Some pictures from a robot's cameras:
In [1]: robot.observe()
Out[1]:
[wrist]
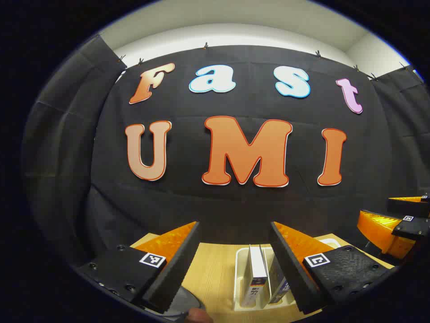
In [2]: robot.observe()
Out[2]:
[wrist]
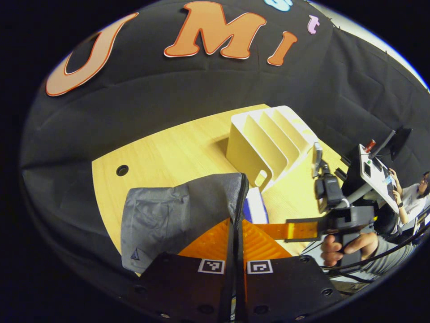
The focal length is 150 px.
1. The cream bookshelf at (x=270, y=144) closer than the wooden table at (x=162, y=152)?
Yes
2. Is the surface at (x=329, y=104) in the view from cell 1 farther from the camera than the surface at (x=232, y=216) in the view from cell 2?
Yes
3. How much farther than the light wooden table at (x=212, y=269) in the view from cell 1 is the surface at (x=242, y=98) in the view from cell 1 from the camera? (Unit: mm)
139 millimetres
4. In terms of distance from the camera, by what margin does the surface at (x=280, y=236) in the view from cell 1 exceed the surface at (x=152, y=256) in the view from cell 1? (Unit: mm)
33 millimetres
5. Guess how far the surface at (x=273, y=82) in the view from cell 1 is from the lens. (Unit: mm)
550 millimetres
